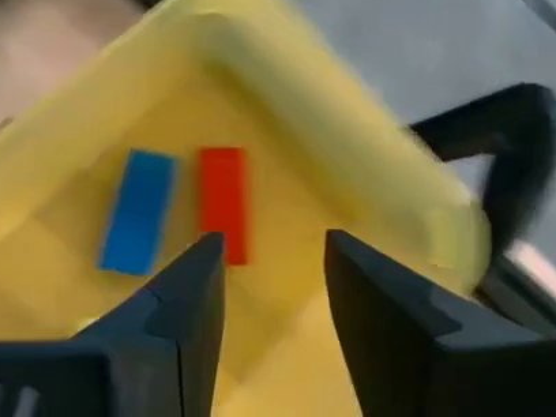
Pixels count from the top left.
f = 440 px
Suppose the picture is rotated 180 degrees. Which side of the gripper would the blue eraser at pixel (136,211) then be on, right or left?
right
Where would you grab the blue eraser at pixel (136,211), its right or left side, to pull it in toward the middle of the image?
right
